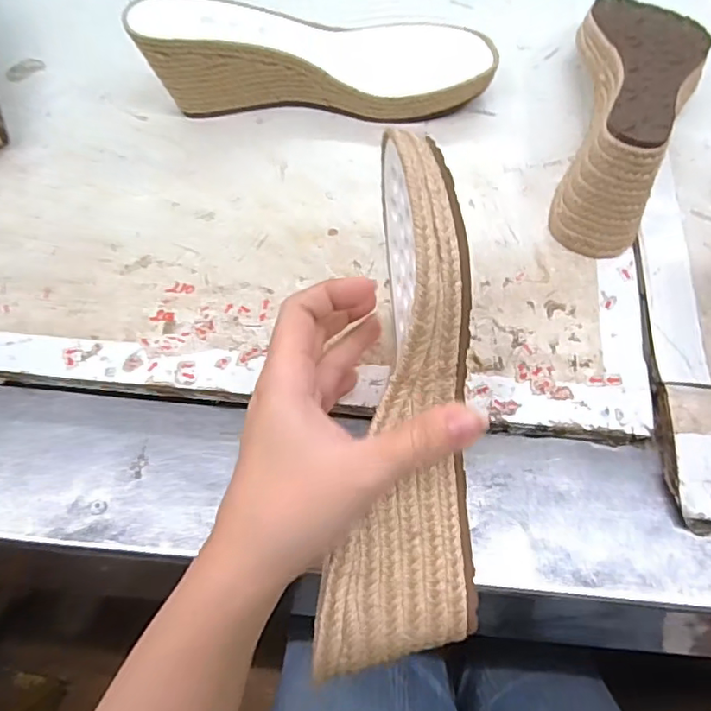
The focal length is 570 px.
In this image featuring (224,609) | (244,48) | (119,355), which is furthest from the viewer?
(244,48)

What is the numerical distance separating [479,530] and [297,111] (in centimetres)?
33.7

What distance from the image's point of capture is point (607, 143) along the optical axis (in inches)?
12.74

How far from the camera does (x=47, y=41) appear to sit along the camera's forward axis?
0.517 metres

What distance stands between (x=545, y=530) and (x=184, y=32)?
38.7cm

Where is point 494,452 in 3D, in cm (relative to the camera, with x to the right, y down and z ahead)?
(7.9, 5.5, 31.9)

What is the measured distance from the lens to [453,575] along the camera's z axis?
253 mm

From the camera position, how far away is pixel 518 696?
1.494ft

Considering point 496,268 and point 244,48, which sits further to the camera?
point 244,48

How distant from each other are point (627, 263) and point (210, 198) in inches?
11.20

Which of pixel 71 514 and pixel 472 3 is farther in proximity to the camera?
pixel 472 3

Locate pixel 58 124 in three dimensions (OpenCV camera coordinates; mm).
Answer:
(-236, -183, 462)

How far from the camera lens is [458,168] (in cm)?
40.3

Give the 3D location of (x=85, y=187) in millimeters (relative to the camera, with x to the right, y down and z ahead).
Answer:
(-196, -122, 421)

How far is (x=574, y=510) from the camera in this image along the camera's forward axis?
0.983ft

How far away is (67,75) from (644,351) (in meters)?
0.501

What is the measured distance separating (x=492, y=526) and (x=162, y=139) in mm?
365

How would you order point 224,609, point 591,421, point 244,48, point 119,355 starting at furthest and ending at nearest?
point 244,48 > point 119,355 > point 591,421 > point 224,609

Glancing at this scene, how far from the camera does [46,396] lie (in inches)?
14.34

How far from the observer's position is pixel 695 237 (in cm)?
36.3

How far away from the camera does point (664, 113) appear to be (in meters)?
0.329

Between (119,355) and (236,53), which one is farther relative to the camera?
(236,53)

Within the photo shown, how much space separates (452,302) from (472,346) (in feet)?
0.280
